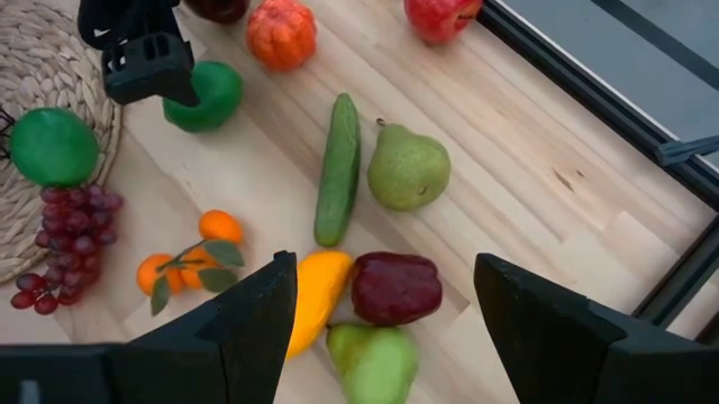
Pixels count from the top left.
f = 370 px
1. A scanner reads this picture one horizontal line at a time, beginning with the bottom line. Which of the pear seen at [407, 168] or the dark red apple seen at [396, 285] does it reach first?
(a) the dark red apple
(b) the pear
(a) the dark red apple
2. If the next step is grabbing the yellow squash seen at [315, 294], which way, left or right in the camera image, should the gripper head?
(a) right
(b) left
(b) left
